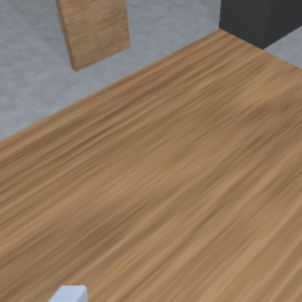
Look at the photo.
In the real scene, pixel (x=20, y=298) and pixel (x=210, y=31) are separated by 87.8 inches, point to point.
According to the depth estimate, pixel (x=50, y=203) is 8.3 inches from the camera.
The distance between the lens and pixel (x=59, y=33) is 87.6 inches.
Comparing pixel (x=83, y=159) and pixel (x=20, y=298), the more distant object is pixel (x=83, y=159).
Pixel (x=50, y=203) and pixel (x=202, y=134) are 3.9 inches apart.
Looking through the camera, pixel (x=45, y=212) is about 8.1 inches away.
